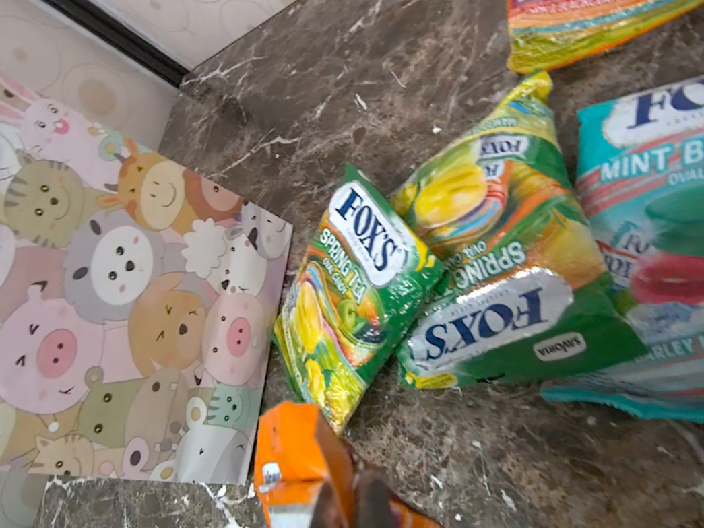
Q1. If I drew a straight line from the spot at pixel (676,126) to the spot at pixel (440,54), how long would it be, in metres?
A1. 0.206 m.

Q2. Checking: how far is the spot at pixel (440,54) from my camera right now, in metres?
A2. 0.363 m.

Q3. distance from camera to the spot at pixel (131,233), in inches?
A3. 12.3 in.

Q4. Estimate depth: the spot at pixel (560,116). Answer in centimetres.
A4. 27.5 cm.

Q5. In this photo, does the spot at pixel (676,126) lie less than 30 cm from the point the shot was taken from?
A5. Yes.

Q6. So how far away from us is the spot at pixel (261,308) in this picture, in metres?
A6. 0.384 m.

